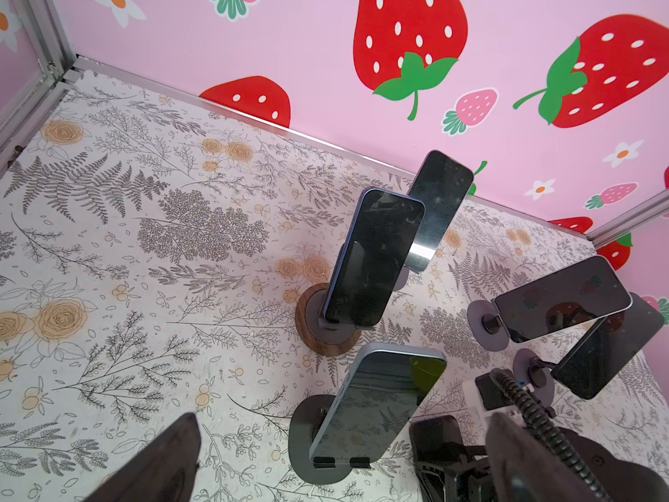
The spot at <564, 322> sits 39 centimeters from the camera.
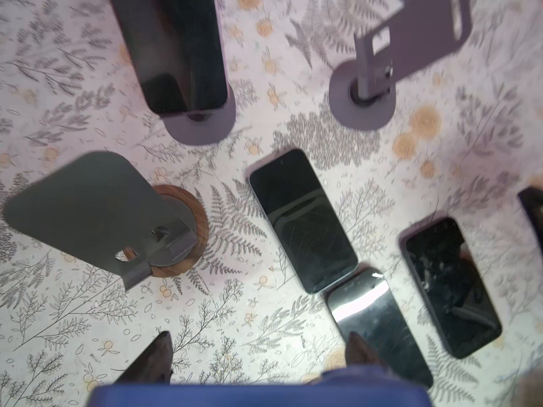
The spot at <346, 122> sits 28 centimeters from the camera.
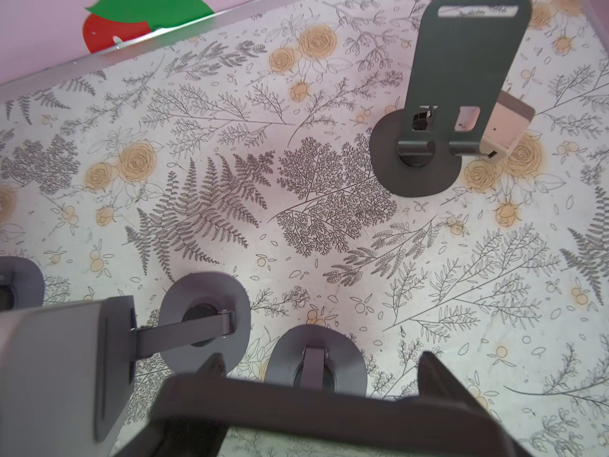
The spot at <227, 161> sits 25 centimeters from the camera.
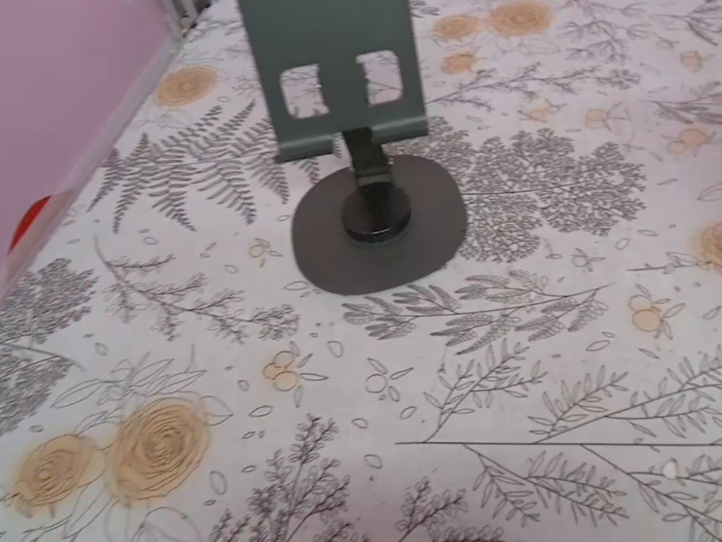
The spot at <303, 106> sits 22 centimeters from the camera.
